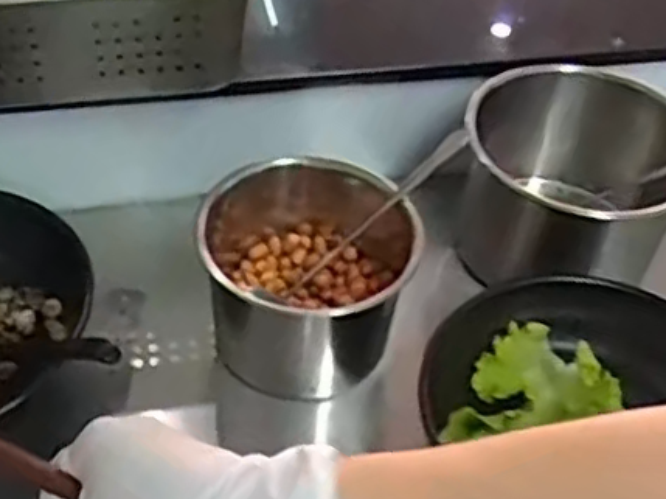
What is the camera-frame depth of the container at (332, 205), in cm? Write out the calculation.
Opposite edges: (310, 157), (310, 403)
Physical span parallel to the image plane ≈ 15.7 cm
Apparent span = 403 − 157 = 246 px
Focal length ≈ 910 px
Distance = focal length × physical span ÷ apparent span = 910 × 15.7 ÷ 246 = 58.1 cm
